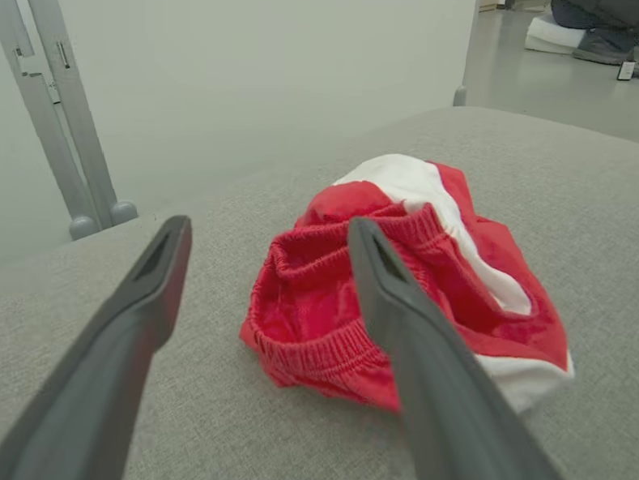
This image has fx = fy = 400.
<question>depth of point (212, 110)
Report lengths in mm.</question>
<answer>Point (212, 110) sits about 665 millimeters away.</answer>
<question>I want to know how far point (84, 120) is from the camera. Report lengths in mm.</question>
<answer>Somewhere near 534 millimeters.</answer>
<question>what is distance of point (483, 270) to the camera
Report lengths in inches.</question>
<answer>About 7.1 inches.</answer>
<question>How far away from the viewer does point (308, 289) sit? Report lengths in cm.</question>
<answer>The depth is 20.1 centimeters.</answer>
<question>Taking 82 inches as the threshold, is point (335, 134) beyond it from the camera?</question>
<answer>No.</answer>
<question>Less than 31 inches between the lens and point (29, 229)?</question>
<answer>Yes.</answer>
